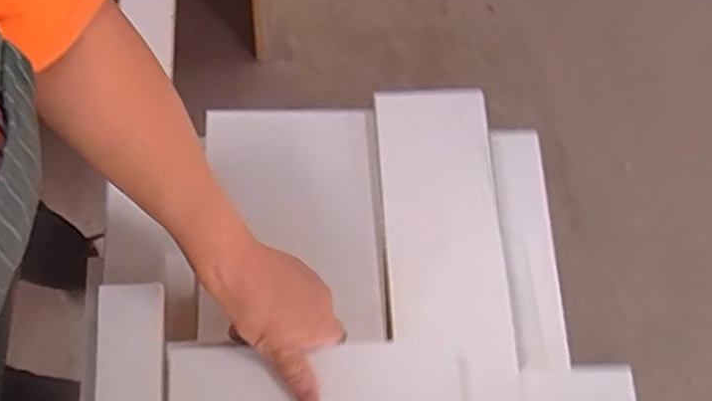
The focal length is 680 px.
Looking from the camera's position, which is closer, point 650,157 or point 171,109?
point 171,109

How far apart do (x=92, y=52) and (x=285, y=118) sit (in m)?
0.261

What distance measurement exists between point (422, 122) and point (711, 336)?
89.4 centimetres

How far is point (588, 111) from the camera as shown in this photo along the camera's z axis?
1.481 metres

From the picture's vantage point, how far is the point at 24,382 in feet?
2.926

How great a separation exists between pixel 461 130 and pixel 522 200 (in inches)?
3.92

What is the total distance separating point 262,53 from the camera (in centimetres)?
134.6

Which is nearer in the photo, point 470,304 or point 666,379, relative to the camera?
point 470,304

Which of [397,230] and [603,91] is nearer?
[397,230]

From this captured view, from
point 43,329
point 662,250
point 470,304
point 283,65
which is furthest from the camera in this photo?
point 283,65

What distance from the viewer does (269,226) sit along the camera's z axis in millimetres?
600

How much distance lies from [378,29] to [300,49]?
17.0 centimetres

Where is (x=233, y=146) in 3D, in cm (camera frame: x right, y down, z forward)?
(-11.6, -4.9, 62.1)

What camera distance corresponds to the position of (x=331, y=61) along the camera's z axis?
4.722ft

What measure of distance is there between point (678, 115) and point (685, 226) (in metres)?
0.229

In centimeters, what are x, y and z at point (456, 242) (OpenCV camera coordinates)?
(8.2, 3.6, 58.2)

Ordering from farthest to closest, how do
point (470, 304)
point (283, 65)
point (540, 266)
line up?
point (283, 65) → point (540, 266) → point (470, 304)

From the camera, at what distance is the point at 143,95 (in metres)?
0.415

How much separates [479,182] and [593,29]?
108.8 cm

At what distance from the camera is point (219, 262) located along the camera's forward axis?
0.451 m

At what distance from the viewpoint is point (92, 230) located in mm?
1227

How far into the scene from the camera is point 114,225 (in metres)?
0.563

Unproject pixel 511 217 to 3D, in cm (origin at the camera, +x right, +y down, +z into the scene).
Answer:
(14.2, 1.7, 65.4)
